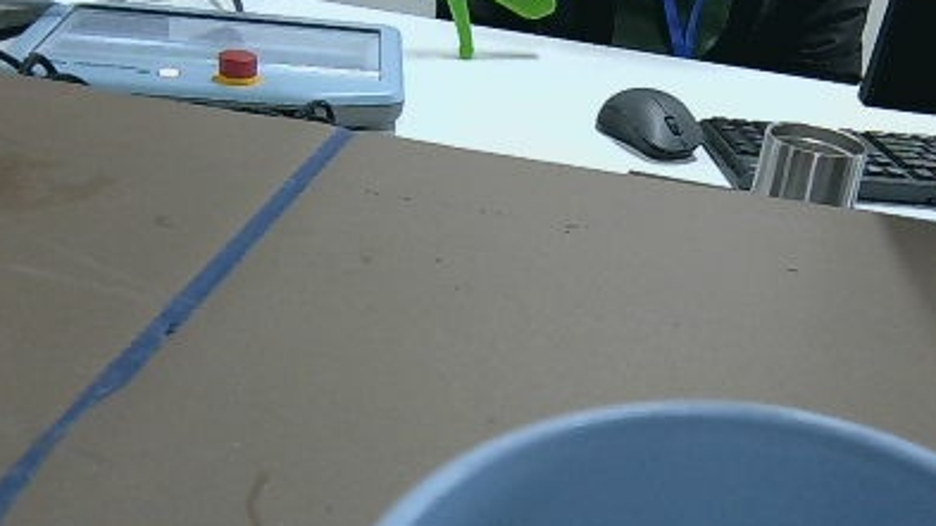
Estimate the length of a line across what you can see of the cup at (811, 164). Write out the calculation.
Physical size ~ 5.5 cm
Opposite edges: (761, 156), (862, 173)
Size in pixels = sqrt((862 - 761)**2 + (173 - 156)**2) = 102 px
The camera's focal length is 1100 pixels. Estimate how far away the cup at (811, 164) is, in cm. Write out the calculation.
Distance = focal length * physical size / size in pixels = 1100 * 5.5 / 102 = 59.3 cm
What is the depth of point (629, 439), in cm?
18.9
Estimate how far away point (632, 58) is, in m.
1.19
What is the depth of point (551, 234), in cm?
48.7
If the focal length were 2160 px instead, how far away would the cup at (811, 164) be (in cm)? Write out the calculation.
Distance = focal length * physical size / size in pixels = 2160 * 5.5 / 102 = 116.5 cm
